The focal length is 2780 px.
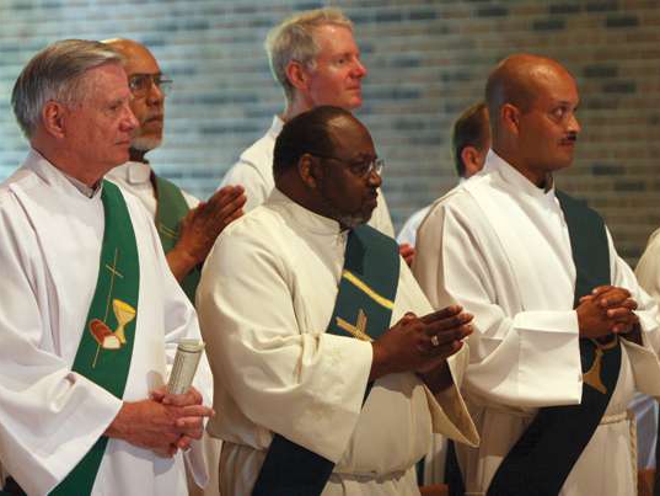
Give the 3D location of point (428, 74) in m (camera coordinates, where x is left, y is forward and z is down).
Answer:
(-0.56, 15.82, -0.98)

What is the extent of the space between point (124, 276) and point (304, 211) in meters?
1.22

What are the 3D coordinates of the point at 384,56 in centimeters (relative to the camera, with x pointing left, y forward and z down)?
(-31, 1593, -110)

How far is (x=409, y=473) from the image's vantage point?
861cm

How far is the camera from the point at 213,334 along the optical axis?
8.26m

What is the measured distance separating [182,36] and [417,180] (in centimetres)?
171

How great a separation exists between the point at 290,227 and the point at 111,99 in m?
1.17

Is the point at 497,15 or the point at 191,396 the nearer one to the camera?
the point at 191,396

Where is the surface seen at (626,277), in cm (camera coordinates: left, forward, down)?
(-106, 1000, 11)

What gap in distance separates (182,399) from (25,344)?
487 mm

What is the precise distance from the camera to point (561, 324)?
9.22m

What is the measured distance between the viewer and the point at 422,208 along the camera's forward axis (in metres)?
15.9

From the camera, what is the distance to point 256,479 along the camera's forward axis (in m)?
8.25

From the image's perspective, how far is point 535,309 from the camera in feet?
30.8

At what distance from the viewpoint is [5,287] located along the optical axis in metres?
6.98

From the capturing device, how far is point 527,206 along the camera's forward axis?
9794 millimetres

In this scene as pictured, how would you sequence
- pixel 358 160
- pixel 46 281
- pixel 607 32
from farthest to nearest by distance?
pixel 607 32
pixel 358 160
pixel 46 281

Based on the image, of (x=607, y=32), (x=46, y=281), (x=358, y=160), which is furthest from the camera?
(x=607, y=32)

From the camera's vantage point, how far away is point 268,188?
34.7ft

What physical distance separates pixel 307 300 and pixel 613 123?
731 cm

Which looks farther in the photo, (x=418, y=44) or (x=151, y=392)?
(x=418, y=44)

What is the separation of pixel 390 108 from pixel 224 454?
24.9 ft

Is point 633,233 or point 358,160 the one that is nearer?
point 358,160
